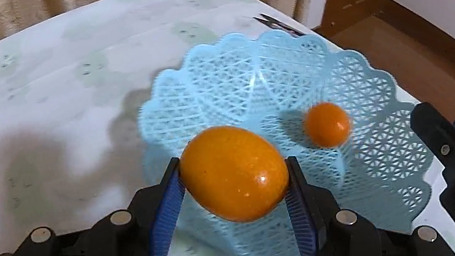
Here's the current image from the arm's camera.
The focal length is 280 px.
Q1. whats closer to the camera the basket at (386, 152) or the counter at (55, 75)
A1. Pretty sure it's the basket.

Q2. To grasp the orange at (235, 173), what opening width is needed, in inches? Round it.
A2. The orange at (235, 173): about 2 in.

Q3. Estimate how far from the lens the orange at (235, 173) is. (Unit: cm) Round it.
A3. Looks like 10 cm.

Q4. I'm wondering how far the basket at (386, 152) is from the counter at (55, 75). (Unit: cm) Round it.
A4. It's about 37 cm.

